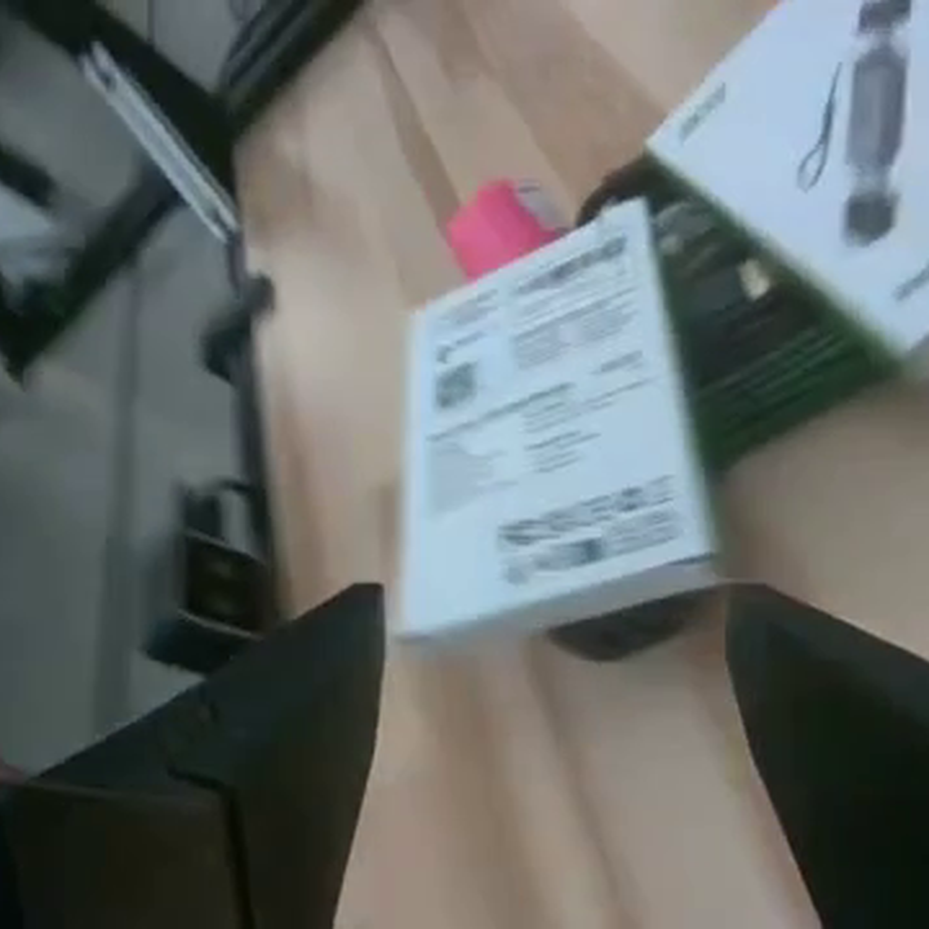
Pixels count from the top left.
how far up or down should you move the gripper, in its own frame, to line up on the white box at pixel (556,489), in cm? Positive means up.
-2.2
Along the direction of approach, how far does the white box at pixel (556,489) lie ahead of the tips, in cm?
10.0
